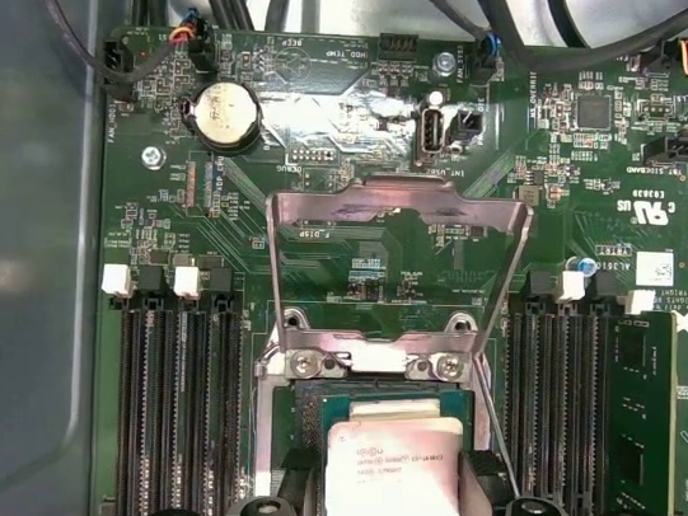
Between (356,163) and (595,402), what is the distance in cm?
11.3

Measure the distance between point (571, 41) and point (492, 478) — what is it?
0.15m

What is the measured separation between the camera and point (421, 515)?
0.481 feet

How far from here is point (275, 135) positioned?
17.0cm

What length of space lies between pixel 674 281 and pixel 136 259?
183 millimetres

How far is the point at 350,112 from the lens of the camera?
171 millimetres

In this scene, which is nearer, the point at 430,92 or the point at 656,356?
the point at 656,356

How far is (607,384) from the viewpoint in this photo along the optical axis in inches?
6.32

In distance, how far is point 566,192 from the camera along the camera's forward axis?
17.0 cm

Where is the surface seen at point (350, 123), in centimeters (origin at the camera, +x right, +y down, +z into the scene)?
(0.2, -4.5, 17.1)

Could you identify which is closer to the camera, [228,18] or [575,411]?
[575,411]

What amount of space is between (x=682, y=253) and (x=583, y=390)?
6.0 cm

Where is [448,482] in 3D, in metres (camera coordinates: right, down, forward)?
(0.031, 0.067, 0.146)

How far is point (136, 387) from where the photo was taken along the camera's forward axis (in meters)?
0.16

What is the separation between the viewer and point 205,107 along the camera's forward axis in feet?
0.54

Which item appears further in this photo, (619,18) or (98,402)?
(619,18)

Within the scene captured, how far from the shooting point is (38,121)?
0.456 ft

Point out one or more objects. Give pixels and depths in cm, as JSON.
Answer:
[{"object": "motherboard", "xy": [374, 117], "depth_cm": 17.1}, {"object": "socket", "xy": [374, 365], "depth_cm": 16.0}]
